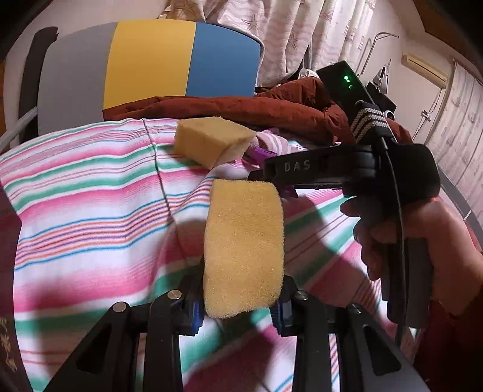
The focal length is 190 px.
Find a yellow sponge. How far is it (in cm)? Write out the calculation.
Position in the image: (244, 232)
Endpoints: (204, 248), (283, 250)
Span in pixels = √((283 − 204)² + (250 − 248)²) = 79 px
Physical span ≈ 3.5 cm
Depth = focal length × physical span / span in pixels = 190 × 3.5 / 79 = 8.4 cm
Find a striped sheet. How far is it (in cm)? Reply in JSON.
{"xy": [111, 210], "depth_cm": 14.0}
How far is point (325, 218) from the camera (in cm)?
21.5
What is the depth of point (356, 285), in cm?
14.7
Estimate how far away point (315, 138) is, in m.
0.406
